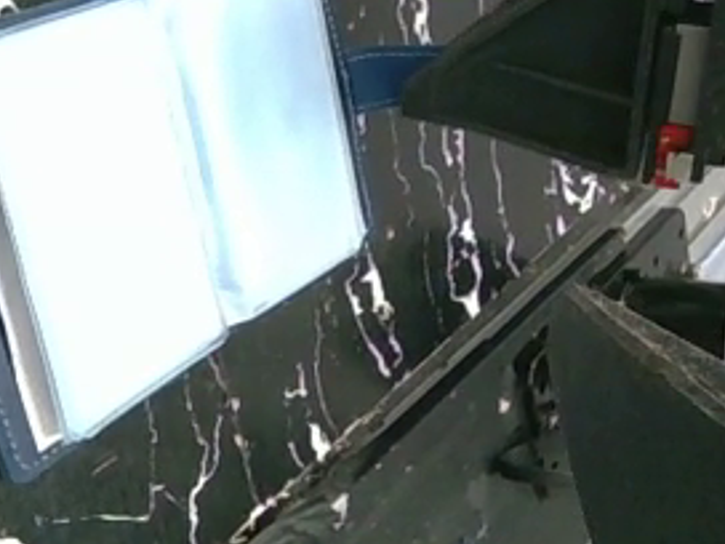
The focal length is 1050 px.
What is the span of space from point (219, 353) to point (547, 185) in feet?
0.714

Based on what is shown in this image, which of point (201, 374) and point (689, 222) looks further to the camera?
point (689, 222)

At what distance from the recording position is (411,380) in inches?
15.33

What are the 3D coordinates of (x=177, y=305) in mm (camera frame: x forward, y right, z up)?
(272, -49, -8)

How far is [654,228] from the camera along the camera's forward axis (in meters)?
0.571

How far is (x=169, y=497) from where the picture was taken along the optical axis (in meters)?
0.290

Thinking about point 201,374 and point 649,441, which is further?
point 201,374

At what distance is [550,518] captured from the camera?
0.493 meters

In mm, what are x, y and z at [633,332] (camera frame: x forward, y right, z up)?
(124, 31, -7)

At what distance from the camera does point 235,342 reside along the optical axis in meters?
0.309

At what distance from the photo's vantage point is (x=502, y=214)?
43.9 centimetres

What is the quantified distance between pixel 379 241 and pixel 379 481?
0.086 m

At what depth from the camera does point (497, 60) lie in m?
0.321

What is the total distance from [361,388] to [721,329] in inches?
7.74

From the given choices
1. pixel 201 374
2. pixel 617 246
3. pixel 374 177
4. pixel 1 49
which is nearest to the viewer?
pixel 1 49

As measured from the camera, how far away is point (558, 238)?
19.13 inches

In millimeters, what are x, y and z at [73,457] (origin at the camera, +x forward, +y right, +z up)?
(261, -73, -46)

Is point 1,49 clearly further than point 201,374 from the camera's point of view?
No

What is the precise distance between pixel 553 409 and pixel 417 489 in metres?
0.100

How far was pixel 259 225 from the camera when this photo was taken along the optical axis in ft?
0.977

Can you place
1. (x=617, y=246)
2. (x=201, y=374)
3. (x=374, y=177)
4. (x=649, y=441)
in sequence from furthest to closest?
1. (x=617, y=246)
2. (x=374, y=177)
3. (x=201, y=374)
4. (x=649, y=441)

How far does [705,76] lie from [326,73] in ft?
0.357

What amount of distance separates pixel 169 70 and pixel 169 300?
0.060m
